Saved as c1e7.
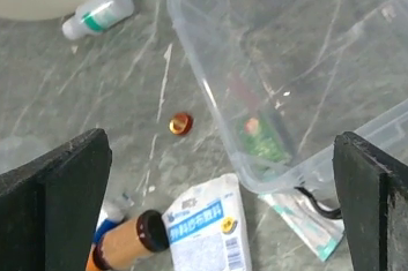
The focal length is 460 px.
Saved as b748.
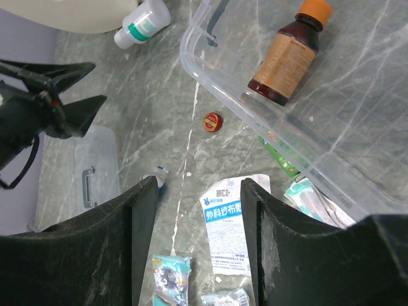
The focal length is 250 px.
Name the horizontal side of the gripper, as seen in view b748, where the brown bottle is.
right
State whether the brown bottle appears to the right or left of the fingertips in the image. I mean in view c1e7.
left
